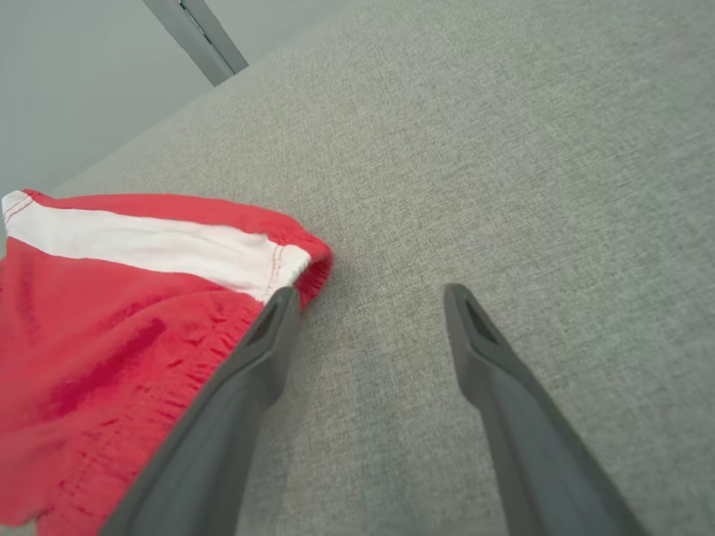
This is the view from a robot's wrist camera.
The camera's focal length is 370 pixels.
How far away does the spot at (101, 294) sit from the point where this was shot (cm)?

Around 18.6 centimetres

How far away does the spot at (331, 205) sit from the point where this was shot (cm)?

Around 16.4 centimetres

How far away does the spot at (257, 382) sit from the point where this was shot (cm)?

Around 7.9 centimetres

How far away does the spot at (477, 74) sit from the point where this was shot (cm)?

Around 17.0 centimetres

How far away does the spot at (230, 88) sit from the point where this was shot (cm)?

Around 29.4 centimetres

